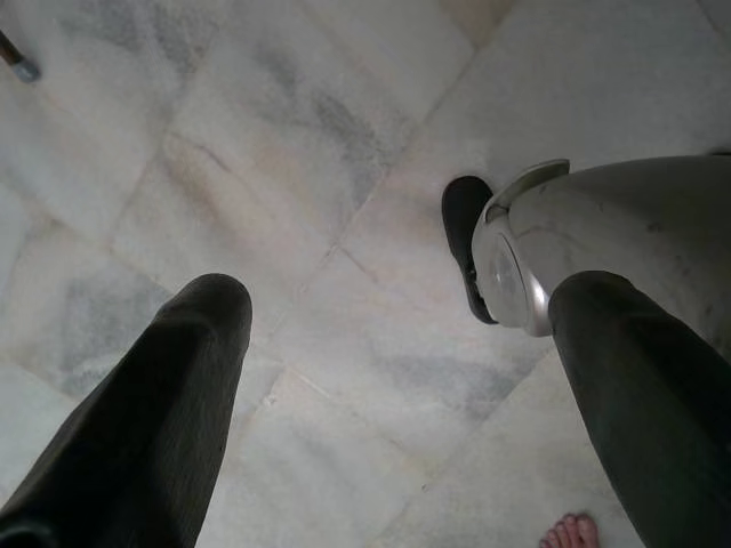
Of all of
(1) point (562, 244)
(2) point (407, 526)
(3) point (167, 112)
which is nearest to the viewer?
(1) point (562, 244)

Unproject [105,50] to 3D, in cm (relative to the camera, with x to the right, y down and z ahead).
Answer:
(-32.1, -27.0, 55.5)

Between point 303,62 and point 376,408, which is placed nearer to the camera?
point 303,62

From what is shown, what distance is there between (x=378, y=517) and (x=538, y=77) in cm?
61.2

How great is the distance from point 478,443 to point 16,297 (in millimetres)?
671

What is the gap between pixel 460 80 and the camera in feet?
1.721

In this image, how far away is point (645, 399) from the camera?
0.069 m

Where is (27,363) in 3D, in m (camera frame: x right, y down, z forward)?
(-0.495, 0.133, 0.659)

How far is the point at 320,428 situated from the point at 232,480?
0.160 meters

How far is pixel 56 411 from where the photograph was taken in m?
0.670

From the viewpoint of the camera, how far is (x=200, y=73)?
55.1cm

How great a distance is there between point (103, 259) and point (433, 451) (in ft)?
1.693

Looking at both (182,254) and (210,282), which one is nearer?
(210,282)

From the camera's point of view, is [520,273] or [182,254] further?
[182,254]

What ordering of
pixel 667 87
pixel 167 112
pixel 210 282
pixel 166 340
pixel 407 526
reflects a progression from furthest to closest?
pixel 407 526 > pixel 167 112 > pixel 667 87 > pixel 210 282 > pixel 166 340

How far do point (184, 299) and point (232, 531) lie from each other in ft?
2.387

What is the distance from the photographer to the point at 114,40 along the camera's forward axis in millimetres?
551

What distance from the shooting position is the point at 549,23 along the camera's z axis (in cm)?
50.3

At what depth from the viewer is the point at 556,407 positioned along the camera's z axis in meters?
0.592

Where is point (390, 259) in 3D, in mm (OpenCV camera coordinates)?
(26, -16, 578)

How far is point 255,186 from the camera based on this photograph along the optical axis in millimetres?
575

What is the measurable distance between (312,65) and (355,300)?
28.9cm

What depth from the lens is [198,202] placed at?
586 mm
